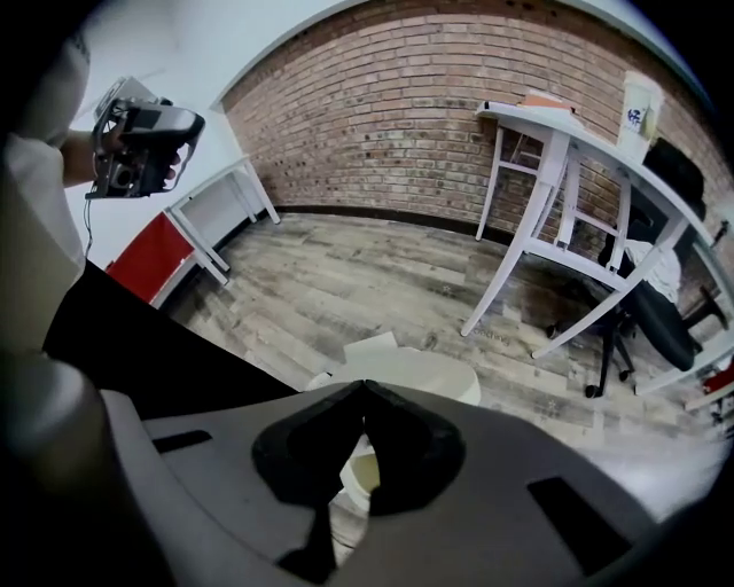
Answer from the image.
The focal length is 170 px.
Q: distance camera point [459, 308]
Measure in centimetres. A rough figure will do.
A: 77 cm.
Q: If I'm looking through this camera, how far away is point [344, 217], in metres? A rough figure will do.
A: 1.44 m.
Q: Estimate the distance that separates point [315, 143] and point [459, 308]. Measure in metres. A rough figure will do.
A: 1.46 m.
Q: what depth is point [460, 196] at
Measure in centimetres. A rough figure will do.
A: 90 cm.
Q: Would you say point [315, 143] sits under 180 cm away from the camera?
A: Yes.
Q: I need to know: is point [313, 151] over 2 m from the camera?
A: No.
